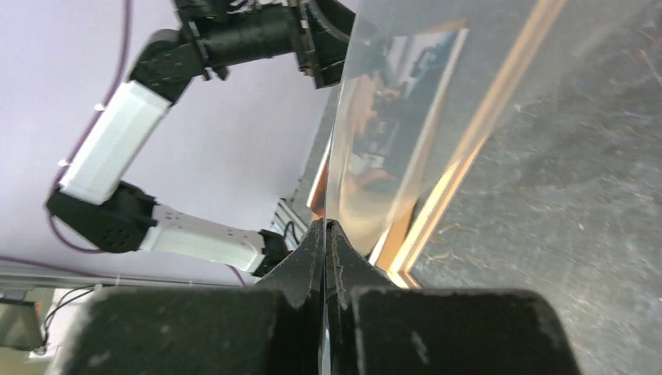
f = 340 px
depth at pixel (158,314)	3.2 centimetres
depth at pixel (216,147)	85.4 centimetres
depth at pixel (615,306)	28.7 centimetres
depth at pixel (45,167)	71.4 centimetres
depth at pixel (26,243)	74.3 centimetres
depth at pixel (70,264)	79.6 centimetres
